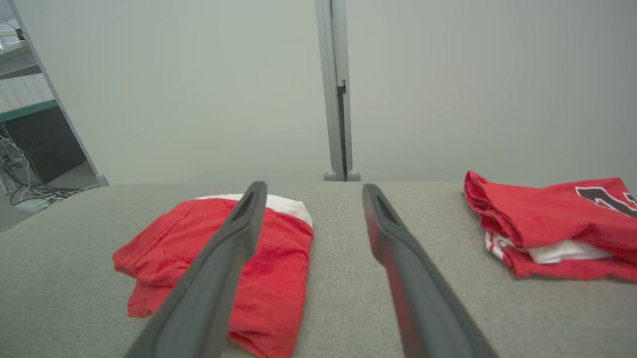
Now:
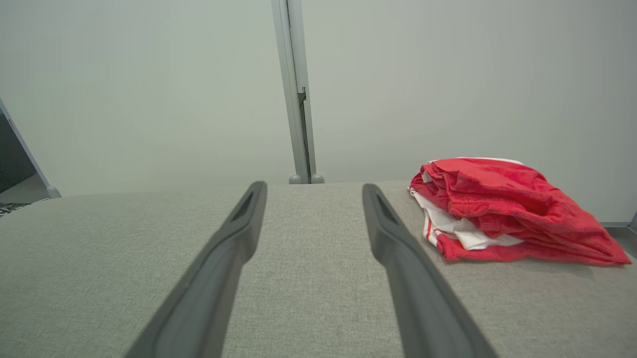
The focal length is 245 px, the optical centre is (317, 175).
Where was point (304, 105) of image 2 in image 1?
[343, 98]
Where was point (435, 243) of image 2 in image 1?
[500, 256]
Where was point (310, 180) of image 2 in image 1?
[346, 176]
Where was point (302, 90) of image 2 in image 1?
[342, 83]
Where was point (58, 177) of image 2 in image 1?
[106, 166]
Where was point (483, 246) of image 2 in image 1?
[557, 260]
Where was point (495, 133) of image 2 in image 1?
[554, 131]
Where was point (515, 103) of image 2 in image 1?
[580, 98]
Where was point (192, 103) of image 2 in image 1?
[231, 97]
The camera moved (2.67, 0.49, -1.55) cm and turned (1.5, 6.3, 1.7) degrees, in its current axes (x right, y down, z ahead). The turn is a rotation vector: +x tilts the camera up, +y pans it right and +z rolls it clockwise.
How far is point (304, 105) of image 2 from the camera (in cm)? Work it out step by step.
Match in image 1: (343, 98)
Lens distortion: small
With the camera's turn undone = (343, 98) rotated by (-1.5, -6.3, -1.7) degrees = (314, 105)
Shift in x = 314 - 304 = 10 px
Pixels from centre = 314 - 317 = -3 px
Depth = (focal length * move right - pixels from centre * move ahead) / shift = (245 * 2.67 - (-3) * (-1.55)) / 10 = (654.15 - 4.65) / 10 = 649.5 / 10 = 65.0 cm
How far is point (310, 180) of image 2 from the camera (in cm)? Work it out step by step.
Match in image 1: (346, 176)
Lens distortion: small
With the camera's turn undone = (346, 176) rotated by (-1.5, -6.3, -1.7) degrees = (319, 182)
Shift in x = 319 - 310 = 9 px, too small to triangulate
Estimated depth ≈ 77.2 cm
